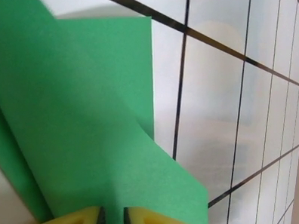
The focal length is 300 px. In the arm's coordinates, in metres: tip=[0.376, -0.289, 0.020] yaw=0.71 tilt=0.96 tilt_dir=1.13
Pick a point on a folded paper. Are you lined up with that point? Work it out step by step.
Folded paper: at (59, 118)
Spot straight below the gripper: (113, 219)
Offset right in the picture ~ -0.020 m
Offset up in the picture ~ 0.035 m
Picture right, in the arm's axes = (cos(yaw), sin(yaw)) = (cos(0.71), sin(0.71)) = (0.758, 0.652)
Picture up, in the arm's axes = (-sin(yaw), cos(yaw)) = (-0.652, 0.758)
Move = offset right * picture right + offset up * picture up = -0.020 * (0.758, 0.652) + 0.035 * (-0.652, 0.758) = (-0.038, 0.013) m
Goal = tip + move = (0.376, -0.289) + (-0.038, 0.013) = (0.338, -0.276) m
Distance to move = sqrt((-0.038)**2 + 0.013**2) = 0.040 m
Lined up (within 0.02 m)? 0.040 >= 0.02, so no
